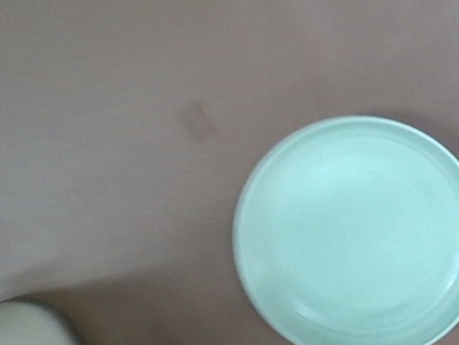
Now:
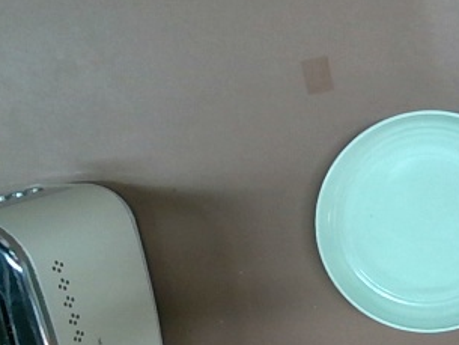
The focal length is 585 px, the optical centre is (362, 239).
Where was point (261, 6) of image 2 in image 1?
[118, 68]
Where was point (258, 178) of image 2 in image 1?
[174, 246]
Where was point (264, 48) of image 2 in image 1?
[135, 110]
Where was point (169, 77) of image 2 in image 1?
[51, 169]
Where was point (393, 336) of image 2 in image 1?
out of view
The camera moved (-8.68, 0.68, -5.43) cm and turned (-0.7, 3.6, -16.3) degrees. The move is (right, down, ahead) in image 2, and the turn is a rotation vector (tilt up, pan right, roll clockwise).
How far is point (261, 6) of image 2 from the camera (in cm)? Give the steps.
Match in image 1: (118, 68)
Lens distortion: small
Corrected for the turn = (118, 68) rotated by (0.7, -3.6, 16.3) degrees = (134, -13)
Disparity in x = 134 − 261 = -127 px
Pixels from centre = 134 − 362 = -228 px
Depth = (focal length × move right − pixels from centre × move ahead) ÷ disparity = (585 × (-8.68) − (-228) × (-5.43)) ÷ (-127) = (-5077.8 − 1238.04) ÷ (-127) = -6315.84 ÷ (-127) = 49.7 cm
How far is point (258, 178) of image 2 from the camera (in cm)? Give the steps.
Match in image 1: (174, 246)
Lens distortion: small
Corrected for the turn = (174, 246) rotated by (0.7, -3.6, 16.3) degrees = (140, 179)
Disparity in x = 140 − 258 = -118 px
Pixels from centre = 140 − 362 = -222 px
Depth = (focal length × move right − pixels from centre × move ahead) ÷ disparity = (585 × (-8.68) − (-222) × (-5.43)) ÷ (-118) = (-5077.8 − 1205.46) ÷ (-118) = -6283.26 ÷ (-118) = 53.2 cm
